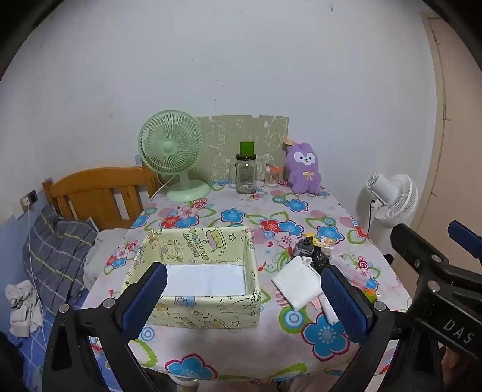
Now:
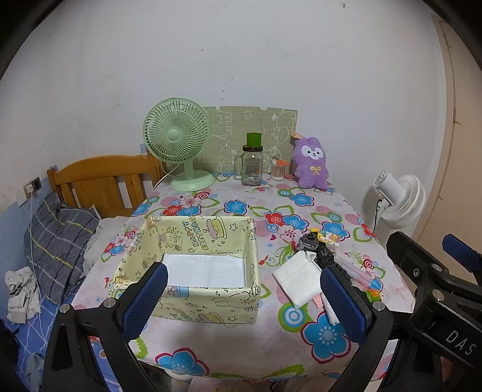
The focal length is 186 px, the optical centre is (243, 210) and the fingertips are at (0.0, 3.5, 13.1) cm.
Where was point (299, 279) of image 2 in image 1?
[297, 283]
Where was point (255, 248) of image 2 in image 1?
[254, 257]
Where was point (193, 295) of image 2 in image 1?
[199, 304]
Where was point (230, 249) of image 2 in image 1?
[229, 258]
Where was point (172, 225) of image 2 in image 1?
[173, 238]
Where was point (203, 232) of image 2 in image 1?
[203, 243]
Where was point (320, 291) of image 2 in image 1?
[319, 293]
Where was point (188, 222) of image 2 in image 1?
[188, 234]
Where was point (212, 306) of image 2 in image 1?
[217, 313]
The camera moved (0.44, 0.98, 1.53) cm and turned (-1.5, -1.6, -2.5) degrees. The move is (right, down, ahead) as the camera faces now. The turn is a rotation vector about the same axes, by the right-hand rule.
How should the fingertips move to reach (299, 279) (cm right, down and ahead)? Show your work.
Match in image 1: (297, 283)
Lens distortion: small
Without the rotation = (297, 283) rotated by (1.5, 1.6, 2.5) degrees = (299, 280)
Shift in y = 280 − 279 = 1 px, too small to triangulate
Depth by eye ≈ 28.7 cm
Right of the camera ≈ 9.5 cm
Down from the camera ≈ 11.5 cm
Offset = (right, down, depth) − fingertips = (9.5, 11.5, 28.7) − (0.0, 3.5, 13.1) = (9.5, 8.0, 15.6) cm
Is that point where the fingertips would close? no
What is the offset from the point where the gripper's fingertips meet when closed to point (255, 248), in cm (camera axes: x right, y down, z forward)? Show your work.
Match in image 1: (254, 257)
Lens distortion: small
Without the rotation = (254, 257) rotated by (1.5, 1.6, 2.5) degrees = (257, 252)
Shift in y = 252 − 248 = 4 px, too small to triangulate
Depth by eye ≈ 25.6 cm
Right of the camera = (x − centre x) × depth ÷ focal length = (255 − 243) × 25.6 ÷ 186 = 1.7 cm
Down from the camera = (y − centre y) × depth ÷ focal length = (248 − 210) × 25.6 ÷ 186 = 5.2 cm
Offset = (right, down, depth) − fingertips = (1.7, 5.2, 25.6) − (0.0, 3.5, 13.1) = (1.7, 1.7, 12.5) cm
Is that point where the fingertips would close? no
